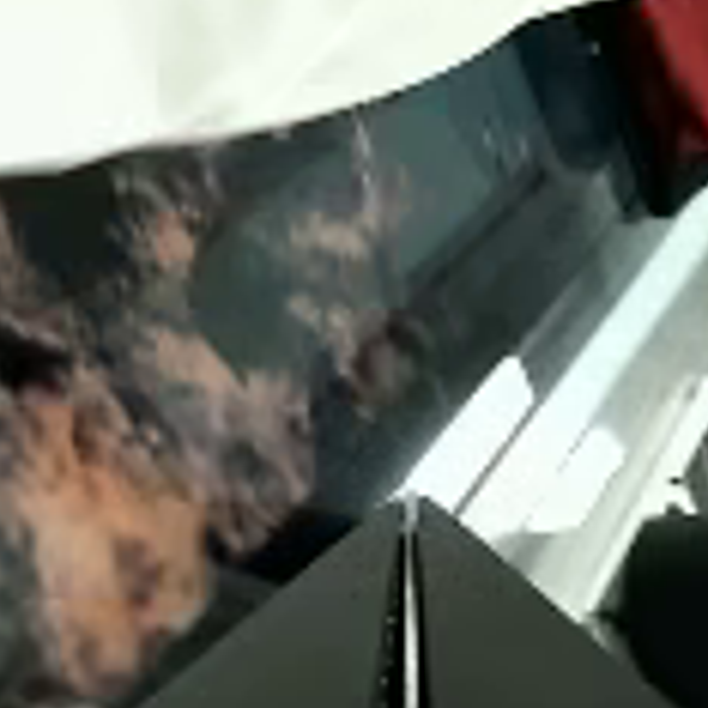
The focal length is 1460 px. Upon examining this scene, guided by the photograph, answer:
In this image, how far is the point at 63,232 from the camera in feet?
1.91

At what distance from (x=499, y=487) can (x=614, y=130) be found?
1.019 ft

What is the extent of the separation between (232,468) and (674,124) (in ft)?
1.42

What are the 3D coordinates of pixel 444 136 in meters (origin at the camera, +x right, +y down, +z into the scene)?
(0.051, -0.122, 0.810)

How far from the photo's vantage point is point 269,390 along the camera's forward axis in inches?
26.47

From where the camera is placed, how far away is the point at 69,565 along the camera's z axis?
0.57 m

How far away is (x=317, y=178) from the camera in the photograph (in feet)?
2.35

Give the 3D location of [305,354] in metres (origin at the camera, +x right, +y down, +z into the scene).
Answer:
(-0.023, 0.000, 0.696)

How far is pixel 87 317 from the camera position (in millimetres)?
587

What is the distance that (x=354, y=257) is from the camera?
734 millimetres

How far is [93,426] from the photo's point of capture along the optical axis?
0.59 metres

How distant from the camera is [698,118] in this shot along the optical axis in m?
0.92

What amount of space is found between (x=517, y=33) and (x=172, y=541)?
775 mm

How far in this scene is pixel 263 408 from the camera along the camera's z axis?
2.188ft

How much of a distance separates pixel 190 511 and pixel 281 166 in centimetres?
17.6

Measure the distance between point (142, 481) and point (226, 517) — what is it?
51 millimetres

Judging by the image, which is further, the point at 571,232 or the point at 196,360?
the point at 571,232

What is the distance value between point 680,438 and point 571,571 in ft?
0.51

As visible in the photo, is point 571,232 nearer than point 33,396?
No

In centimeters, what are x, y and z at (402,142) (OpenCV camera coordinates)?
(2.6, -11.3, 77.6)

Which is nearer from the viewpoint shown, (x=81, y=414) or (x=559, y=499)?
(x=81, y=414)
